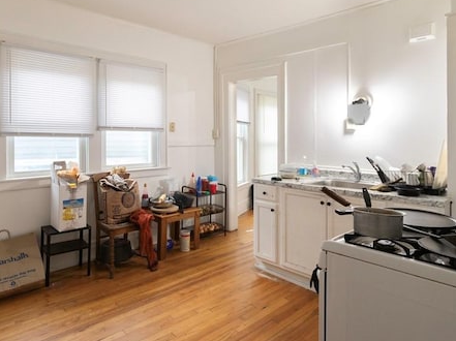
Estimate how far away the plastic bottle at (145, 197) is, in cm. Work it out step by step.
Opposite edges: (145, 183), (145, 208)
True span ≈ 29.0 cm
Span in pixels = 208 − 183 = 25 px
Focal length ≈ 300 px
Depth = focal length × true span / span in pixels = 300 × 29.0 / 25 = 348.0 cm
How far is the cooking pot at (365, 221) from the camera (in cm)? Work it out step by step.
Opposite edges: (335, 213), (403, 220)
True span ≈ 27.1 cm
Span in pixels = √((403 − 335)² + (220 − 213)²) = 68 px
Depth = focal length × true span / span in pixels = 300 × 27.1 / 68 = 119.6 cm
